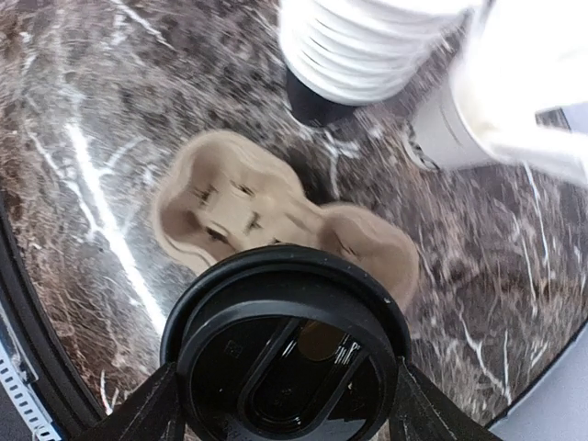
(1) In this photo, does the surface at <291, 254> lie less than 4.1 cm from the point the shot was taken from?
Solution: No
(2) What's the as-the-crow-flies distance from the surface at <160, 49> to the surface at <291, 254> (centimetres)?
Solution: It comes to 28.3 cm.
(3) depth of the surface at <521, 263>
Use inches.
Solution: The depth is 11.9 in.
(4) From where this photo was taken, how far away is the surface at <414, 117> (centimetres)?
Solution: Looks like 25.8 cm.
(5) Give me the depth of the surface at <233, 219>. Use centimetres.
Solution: Approximately 26.7 cm.
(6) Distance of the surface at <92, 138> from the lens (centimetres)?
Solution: 25.9 cm from the camera.
